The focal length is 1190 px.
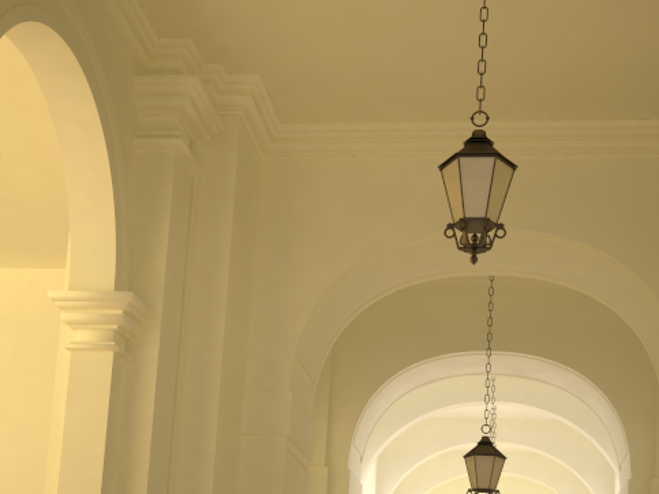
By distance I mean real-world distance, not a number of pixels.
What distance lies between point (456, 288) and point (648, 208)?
16.1ft

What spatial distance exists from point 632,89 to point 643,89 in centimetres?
9

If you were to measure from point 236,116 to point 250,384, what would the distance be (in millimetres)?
2445

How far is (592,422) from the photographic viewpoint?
2035cm

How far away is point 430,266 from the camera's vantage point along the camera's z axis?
40.8 feet

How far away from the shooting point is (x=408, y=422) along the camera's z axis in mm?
20793

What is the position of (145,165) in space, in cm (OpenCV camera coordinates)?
(-154, -66, 1022)

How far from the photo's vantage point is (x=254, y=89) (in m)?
11.0

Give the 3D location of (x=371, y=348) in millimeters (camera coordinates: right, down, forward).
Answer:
(564, 1345, 15910)

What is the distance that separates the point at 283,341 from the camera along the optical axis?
11.4 metres

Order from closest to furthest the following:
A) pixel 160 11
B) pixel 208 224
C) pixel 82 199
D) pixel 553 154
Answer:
pixel 82 199 < pixel 160 11 < pixel 208 224 < pixel 553 154

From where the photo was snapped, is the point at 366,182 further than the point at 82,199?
Yes

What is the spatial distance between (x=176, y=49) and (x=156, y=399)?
2.99 metres

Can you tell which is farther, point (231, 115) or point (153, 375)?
point (231, 115)

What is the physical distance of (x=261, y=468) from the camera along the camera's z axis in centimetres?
1099

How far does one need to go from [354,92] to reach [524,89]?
1.52 meters

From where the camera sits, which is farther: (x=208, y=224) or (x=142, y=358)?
(x=208, y=224)

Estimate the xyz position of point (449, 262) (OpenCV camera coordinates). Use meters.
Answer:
(1.23, 0.17, 12.41)

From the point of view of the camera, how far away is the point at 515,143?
1161cm

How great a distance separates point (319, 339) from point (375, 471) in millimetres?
12641

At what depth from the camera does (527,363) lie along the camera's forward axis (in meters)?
16.0

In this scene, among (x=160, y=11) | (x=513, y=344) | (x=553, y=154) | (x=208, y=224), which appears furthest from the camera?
(x=513, y=344)

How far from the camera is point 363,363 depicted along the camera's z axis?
1586cm
